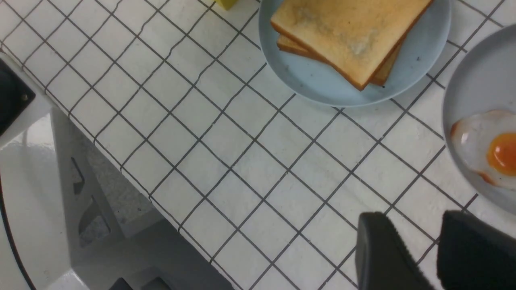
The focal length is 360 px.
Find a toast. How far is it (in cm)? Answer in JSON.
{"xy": [350, 31], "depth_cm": 34.6}
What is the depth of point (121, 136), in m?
0.422
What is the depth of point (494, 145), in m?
0.330
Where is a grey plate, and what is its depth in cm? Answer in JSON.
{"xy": [311, 77], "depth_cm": 38.6}
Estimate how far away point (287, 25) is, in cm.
36.4
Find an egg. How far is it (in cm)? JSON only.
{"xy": [482, 133], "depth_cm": 33.3}
